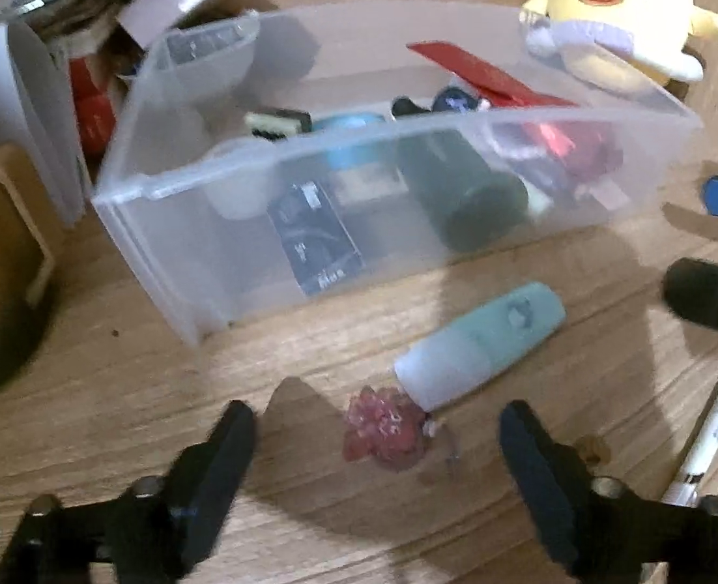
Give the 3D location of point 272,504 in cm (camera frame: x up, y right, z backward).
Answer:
(-6.8, -2.8, -11.3)

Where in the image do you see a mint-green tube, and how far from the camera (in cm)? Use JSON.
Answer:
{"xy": [483, 341], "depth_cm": 13.2}

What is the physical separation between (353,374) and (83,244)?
0.549ft

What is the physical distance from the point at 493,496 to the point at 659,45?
35.3cm

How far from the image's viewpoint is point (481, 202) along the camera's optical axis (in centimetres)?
14.1

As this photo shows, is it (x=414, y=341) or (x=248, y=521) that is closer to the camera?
(x=248, y=521)

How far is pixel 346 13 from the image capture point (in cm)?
19.8

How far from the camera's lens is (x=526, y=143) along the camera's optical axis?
12.0 cm

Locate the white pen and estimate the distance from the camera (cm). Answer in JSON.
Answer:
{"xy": [711, 429], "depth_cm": 10.7}

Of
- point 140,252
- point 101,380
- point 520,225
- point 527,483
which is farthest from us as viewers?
point 520,225

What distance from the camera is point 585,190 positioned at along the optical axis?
0.508 feet

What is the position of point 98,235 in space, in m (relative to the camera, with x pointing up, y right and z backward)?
(0.032, -0.146, -0.188)

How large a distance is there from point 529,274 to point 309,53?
7.13 inches

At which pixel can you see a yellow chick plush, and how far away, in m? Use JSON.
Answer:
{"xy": [619, 19], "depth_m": 0.223}

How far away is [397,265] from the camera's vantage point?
0.16 m

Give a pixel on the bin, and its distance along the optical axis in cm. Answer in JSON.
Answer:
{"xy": [170, 247], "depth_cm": 10.6}

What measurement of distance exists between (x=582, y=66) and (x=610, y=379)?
0.651 ft

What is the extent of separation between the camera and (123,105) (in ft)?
0.71

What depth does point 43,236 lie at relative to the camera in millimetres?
113

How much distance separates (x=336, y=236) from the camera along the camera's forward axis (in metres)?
0.13

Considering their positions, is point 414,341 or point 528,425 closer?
point 528,425
